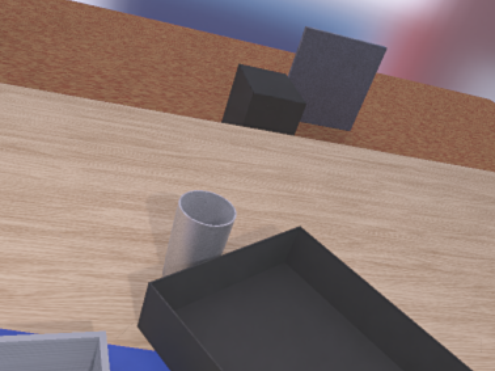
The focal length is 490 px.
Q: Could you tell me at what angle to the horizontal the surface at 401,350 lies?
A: 90 degrees.
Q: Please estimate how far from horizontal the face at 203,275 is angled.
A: 90 degrees.
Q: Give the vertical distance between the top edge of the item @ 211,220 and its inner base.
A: 4.0 inches.
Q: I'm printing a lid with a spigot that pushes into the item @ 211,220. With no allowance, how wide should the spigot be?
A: 2.5 inches.
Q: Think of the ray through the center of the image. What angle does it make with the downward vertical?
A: 60 degrees.
